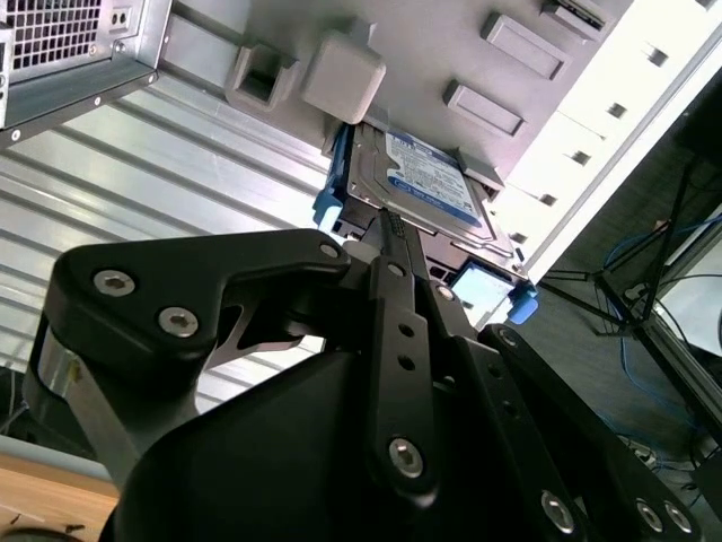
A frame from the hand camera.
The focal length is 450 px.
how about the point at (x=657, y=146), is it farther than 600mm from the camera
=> yep
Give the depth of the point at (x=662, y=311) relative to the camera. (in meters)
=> The estimated depth of the point at (x=662, y=311) from the camera is 1.252m.
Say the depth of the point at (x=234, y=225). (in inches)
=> The range from the camera to the point at (x=234, y=225) is 15.0in.
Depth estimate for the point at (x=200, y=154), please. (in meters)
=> The range from the camera to the point at (x=200, y=154) is 0.348m.
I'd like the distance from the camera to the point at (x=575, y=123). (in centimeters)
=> The range from the camera to the point at (x=575, y=123) is 32.9cm.
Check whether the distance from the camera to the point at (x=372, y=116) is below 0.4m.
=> yep
